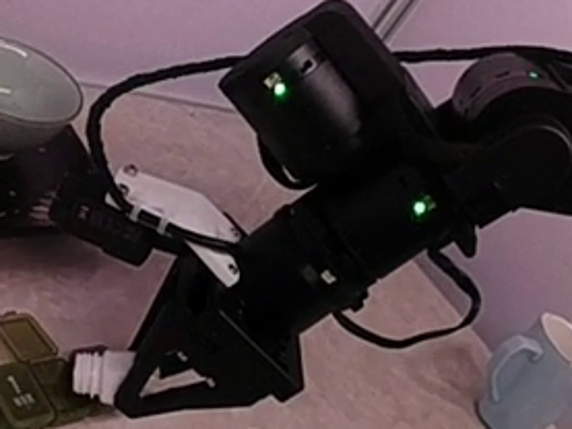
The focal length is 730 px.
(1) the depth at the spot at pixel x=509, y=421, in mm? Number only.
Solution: 630
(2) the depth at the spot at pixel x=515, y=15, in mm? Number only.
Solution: 871
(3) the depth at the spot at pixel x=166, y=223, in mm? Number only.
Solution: 334
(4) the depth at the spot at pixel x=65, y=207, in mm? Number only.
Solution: 337
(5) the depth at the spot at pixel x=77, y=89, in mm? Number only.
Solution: 566
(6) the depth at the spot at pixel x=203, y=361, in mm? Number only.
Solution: 349
